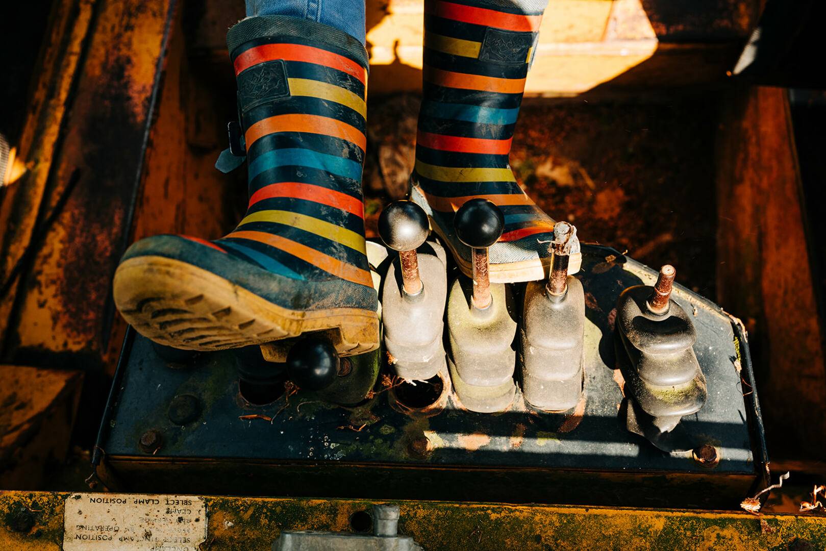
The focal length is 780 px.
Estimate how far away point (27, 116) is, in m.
0.90
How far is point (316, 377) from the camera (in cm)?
55.3
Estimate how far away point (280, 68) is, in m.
0.66
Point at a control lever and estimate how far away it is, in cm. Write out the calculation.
Location: (481, 317)
Endpoints: (476, 198), (484, 411)
Span in the image = √((484 − 476)² + (411 − 198)²) = 213 px
True span ≈ 17.5 cm
Depth = focal length × true span / span in the image = 780 × 17.5 / 213 = 64.1 cm
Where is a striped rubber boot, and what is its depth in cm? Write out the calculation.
Location: (281, 214)
Endpoints: (225, 348), (333, 28)
Span in the image = √((333 − 225)² + (348 − 28)²) = 338 px
True span ≈ 27.0 cm
Depth = focal length × true span / span in the image = 780 × 27.0 / 338 = 62.3 cm
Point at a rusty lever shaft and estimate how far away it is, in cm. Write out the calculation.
Location: (661, 291)
Endpoints: (655, 313), (670, 264)
Span in the image = √((670 − 655)² + (313 − 264)²) = 51 px
True span ≈ 3.9 cm
Depth = focal length × true span / span in the image = 780 × 3.9 / 51 = 59.6 cm
